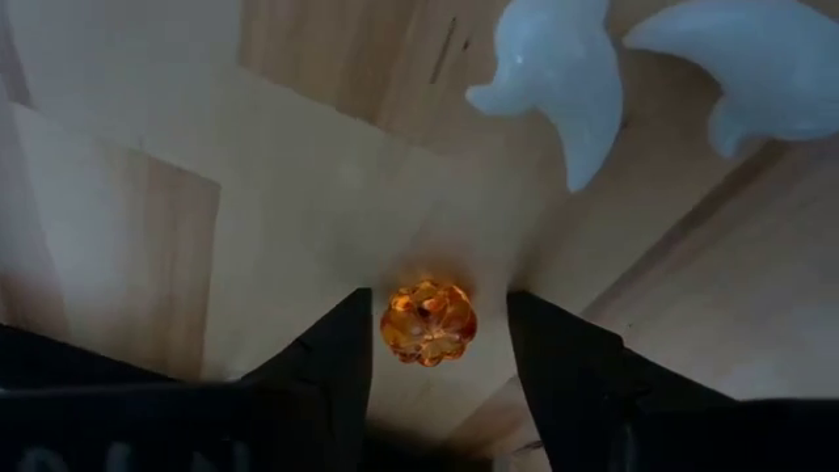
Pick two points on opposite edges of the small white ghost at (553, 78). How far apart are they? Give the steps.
Physical size ~ 2.3 cm
Opposite edges: (496, 52), (620, 109)
Size in pixels = sqrt((620 - 496)**2 + (109 - 52)**2) = 136 px
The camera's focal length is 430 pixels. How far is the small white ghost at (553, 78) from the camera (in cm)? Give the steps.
Depth = focal length * physical size / size in pixels = 430 * 2.3 / 136 = 7.3 cm
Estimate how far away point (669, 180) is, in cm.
7.7
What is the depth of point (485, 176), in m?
0.081
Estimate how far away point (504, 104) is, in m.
0.071
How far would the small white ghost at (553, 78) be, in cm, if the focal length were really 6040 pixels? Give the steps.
Depth = focal length * physical size / size in pixels = 6040 * 2.3 / 136 = 102.1 cm
